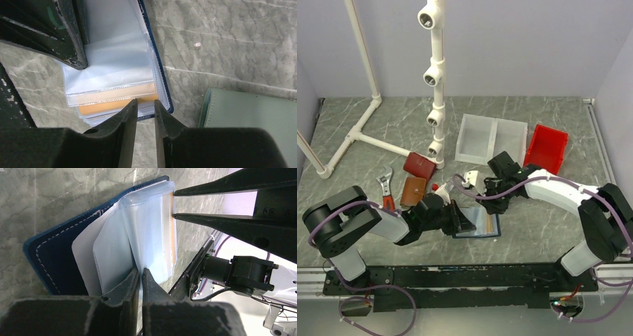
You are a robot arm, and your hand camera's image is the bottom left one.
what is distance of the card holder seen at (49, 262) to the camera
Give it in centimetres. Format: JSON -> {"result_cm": 8.6}
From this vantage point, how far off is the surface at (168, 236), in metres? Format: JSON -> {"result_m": 0.154}
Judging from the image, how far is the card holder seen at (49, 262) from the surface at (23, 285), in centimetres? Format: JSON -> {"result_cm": 1.8}
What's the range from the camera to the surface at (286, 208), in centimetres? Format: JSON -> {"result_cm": 11.1}
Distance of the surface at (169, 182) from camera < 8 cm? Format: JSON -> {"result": false}
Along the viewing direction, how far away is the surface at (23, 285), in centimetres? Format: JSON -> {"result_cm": 8.3}
